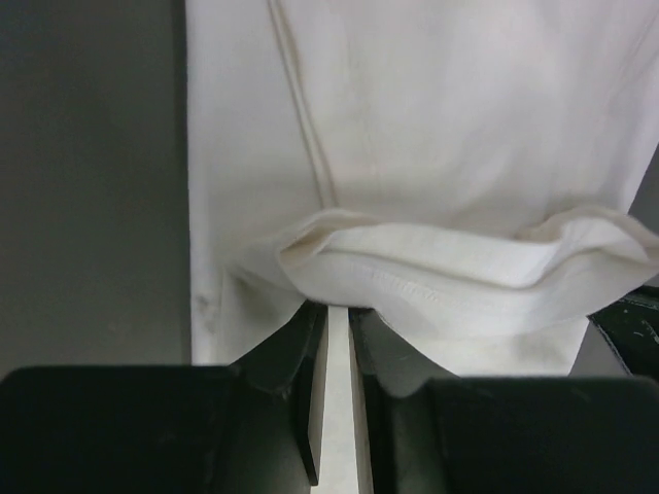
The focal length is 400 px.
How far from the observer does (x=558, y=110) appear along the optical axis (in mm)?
174

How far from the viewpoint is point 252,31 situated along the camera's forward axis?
0.107 meters

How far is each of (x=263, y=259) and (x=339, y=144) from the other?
4.6 centimetres

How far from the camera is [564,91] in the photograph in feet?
0.559

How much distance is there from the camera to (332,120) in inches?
5.09

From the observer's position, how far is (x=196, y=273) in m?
0.129

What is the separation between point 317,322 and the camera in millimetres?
110

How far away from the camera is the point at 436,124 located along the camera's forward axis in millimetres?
148

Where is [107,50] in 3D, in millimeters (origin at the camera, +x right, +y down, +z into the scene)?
(-55, -48, 97)

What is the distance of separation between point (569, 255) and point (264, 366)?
0.191 meters

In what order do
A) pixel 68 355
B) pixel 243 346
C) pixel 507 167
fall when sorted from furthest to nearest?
pixel 507 167 > pixel 243 346 > pixel 68 355

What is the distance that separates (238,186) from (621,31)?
0.575 feet

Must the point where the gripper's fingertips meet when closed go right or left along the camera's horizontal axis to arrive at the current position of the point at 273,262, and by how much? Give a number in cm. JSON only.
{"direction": "left", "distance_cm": 2.1}

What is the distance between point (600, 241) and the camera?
21.3 centimetres

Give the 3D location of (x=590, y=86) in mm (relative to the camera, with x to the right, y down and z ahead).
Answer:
(114, -72, 177)

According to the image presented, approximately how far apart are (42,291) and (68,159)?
0.126 feet

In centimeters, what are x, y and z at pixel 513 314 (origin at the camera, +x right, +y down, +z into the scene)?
(8.9, 3.3, 20.0)

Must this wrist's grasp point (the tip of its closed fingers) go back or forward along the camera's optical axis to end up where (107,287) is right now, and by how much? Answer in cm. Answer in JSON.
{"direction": "back", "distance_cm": 3.0}

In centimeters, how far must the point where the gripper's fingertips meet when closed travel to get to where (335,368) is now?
4.9

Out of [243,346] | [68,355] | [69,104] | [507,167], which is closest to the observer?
[69,104]

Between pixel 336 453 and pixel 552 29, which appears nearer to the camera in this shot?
pixel 552 29

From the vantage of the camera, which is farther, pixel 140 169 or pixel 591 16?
pixel 591 16

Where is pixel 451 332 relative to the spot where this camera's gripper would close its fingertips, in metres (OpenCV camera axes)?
(0.055, 0.022, 0.043)

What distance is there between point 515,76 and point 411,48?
2.00 inches

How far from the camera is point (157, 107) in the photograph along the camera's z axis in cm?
10.6

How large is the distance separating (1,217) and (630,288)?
0.271m

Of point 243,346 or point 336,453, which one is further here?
point 336,453
